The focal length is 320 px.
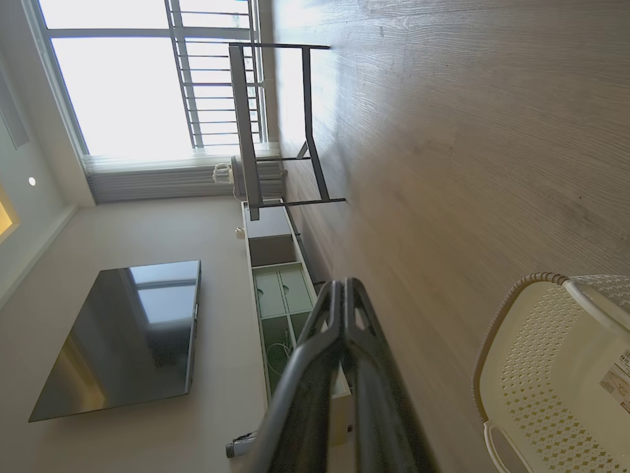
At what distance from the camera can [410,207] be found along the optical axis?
935 millimetres

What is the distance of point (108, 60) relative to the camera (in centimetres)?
297.6

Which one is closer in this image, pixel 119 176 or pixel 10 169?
pixel 10 169

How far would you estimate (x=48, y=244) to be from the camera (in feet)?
9.140

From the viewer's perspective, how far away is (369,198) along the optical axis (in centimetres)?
124.7

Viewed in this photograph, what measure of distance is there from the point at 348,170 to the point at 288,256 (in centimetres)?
107.2

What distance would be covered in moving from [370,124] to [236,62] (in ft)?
1.990

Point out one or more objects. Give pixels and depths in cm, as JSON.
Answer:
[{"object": "low cabinet", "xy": [275, 290], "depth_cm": 187.3}, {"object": "dark-framed table", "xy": [246, 127], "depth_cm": 132.8}, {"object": "basket", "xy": [551, 368], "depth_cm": 43.1}, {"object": "television", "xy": [125, 335], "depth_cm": 191.5}]

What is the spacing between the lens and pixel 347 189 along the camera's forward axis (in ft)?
4.934

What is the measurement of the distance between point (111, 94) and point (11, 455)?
2.881m

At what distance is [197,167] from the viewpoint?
3.305 metres

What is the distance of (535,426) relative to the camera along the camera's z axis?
0.444 meters

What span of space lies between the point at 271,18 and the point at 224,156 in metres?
1.370

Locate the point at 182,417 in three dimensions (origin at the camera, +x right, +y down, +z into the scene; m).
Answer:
(-0.636, 0.870, 1.600)

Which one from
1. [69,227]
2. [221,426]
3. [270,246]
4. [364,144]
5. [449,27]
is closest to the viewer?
[449,27]

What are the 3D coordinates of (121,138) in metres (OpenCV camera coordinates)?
(-1.905, -0.962, 3.315)

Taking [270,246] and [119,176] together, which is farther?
[119,176]

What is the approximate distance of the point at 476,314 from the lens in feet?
2.272
